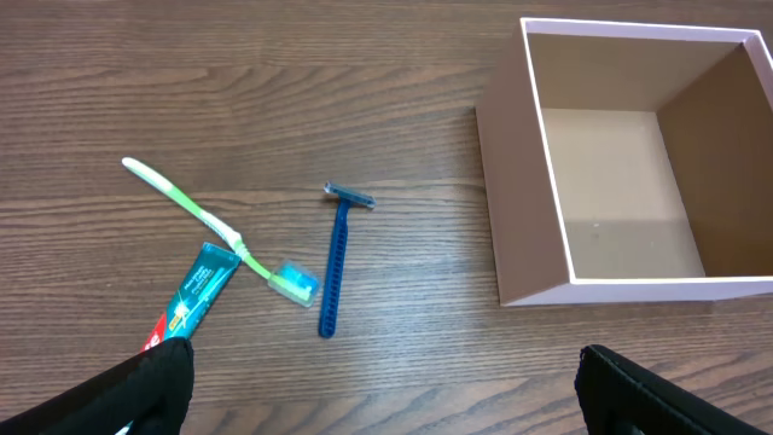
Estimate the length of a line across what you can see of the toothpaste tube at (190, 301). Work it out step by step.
Actual span ≈ 2.5 cm
Edge pixels: (175, 293), (206, 311)
Span in pixels = √((206 − 175)² + (311 − 293)²) = 36 px
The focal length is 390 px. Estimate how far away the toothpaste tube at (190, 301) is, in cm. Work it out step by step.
Depth = focal length × actual span / span in pixels = 390 × 2.5 / 36 = 27.1 cm
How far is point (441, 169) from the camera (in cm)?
33.8
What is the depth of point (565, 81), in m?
0.33
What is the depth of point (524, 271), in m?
0.26
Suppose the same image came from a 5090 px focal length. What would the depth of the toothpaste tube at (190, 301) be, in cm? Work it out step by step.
Depth = focal length × actual span / span in pixels = 5090 × 2.5 / 36 = 353.5 cm
